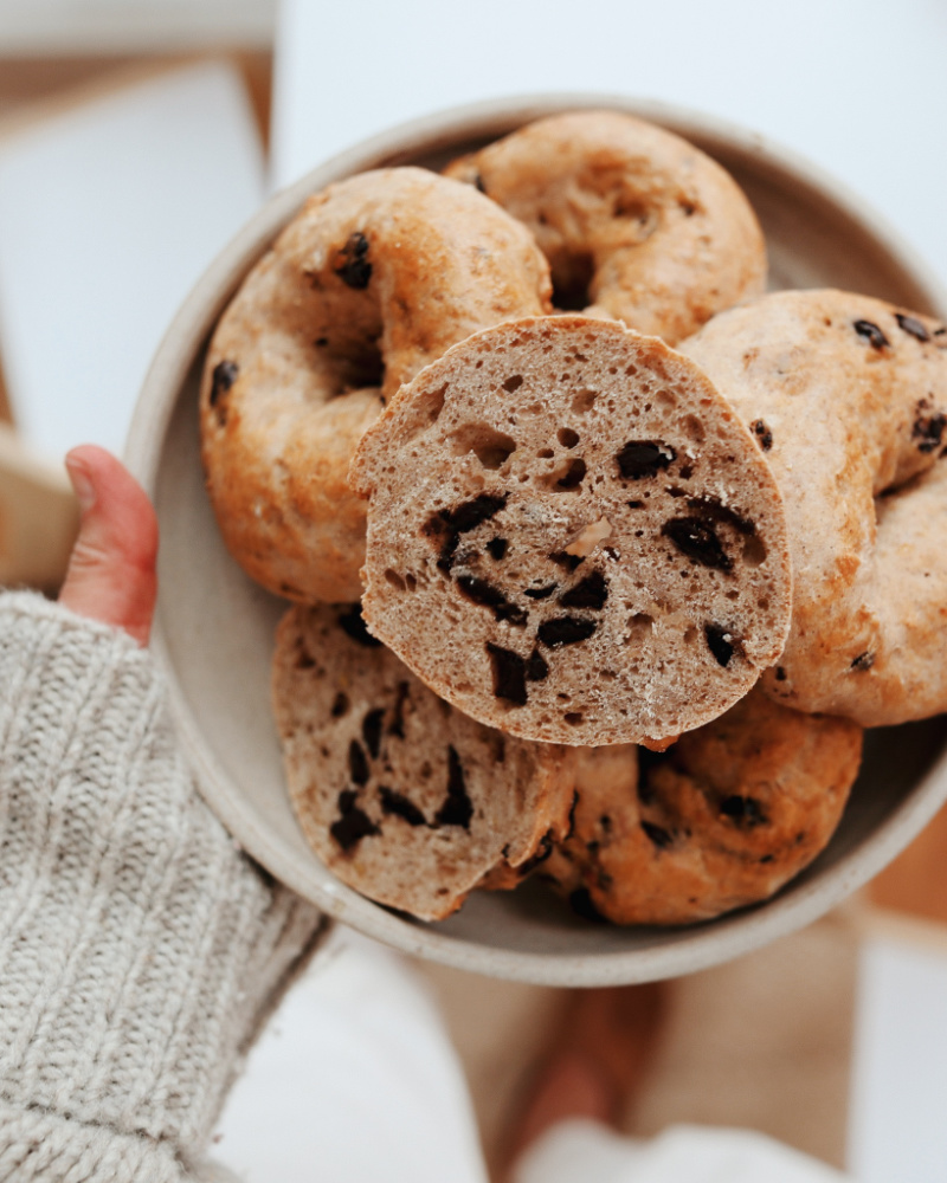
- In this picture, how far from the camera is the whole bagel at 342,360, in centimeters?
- approximately 38.4 cm
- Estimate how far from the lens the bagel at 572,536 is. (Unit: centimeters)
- approximately 32.3 cm
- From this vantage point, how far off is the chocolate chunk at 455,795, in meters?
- approximately 0.377 m
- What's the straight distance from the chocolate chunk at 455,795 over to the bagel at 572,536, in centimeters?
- approximately 8.7 cm
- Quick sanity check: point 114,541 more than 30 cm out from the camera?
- yes
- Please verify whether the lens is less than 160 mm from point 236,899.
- no
